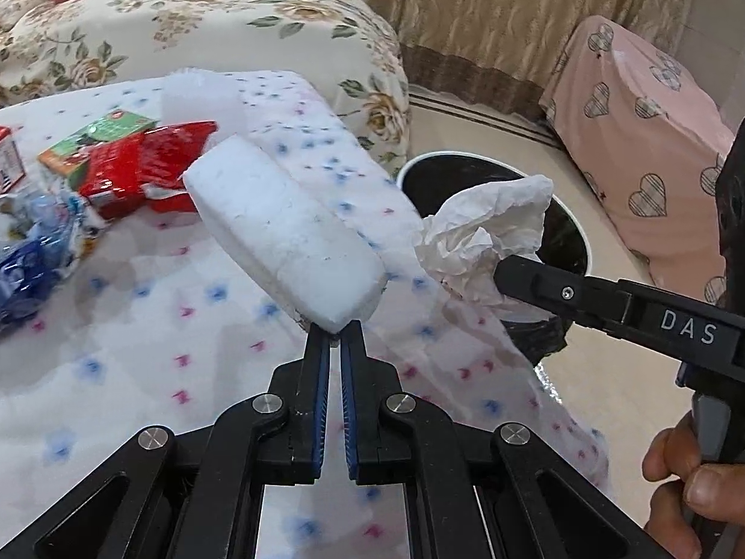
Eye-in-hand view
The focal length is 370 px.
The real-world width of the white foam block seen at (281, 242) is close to 3.3 centimeters.
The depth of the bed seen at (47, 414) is 11.2 centimeters.
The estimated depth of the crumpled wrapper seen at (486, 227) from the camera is 15.1 centimeters.
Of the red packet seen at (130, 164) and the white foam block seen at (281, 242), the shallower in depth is the white foam block.
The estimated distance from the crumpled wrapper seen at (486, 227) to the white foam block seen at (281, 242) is 9.2 centimeters.
